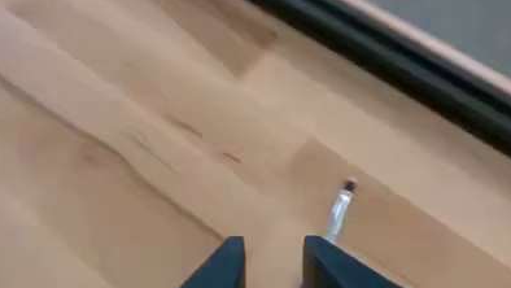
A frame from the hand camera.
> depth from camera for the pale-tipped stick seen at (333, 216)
22.2 cm
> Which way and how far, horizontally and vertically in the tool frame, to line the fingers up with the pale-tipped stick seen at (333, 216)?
3.8 cm right; 3.7 cm down
